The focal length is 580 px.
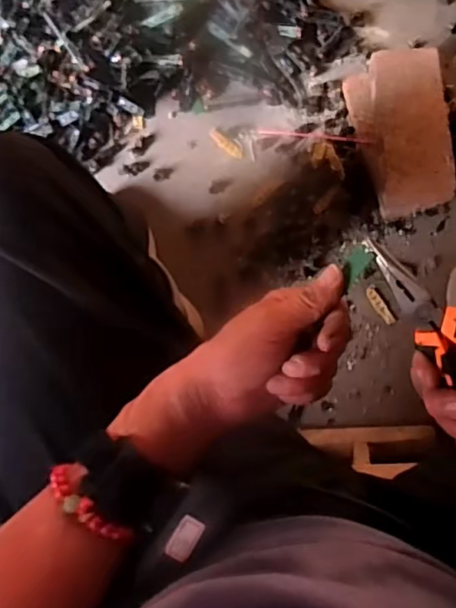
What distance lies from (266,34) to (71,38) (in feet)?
0.900

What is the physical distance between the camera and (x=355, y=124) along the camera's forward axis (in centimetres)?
83.7

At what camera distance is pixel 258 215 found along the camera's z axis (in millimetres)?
863

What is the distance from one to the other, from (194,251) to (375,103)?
340 millimetres

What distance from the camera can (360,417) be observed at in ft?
2.702

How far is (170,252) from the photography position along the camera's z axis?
0.882 m

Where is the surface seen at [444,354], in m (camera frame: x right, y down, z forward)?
(0.145, 0.032, 0.368)

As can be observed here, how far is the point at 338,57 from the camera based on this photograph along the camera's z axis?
0.868 meters

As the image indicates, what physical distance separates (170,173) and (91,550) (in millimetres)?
636

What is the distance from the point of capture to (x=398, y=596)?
13.13 inches

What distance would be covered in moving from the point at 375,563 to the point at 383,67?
64.8 centimetres

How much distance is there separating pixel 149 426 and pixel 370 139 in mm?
593

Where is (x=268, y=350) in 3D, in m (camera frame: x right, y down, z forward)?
(0.029, 0.026, 0.370)

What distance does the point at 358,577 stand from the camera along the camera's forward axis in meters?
0.339

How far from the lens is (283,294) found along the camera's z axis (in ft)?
1.283

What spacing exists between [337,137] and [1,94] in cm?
48.8

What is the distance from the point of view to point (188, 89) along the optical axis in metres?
0.888

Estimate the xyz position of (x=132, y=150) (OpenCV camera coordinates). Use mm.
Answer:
(-132, -238, 899)
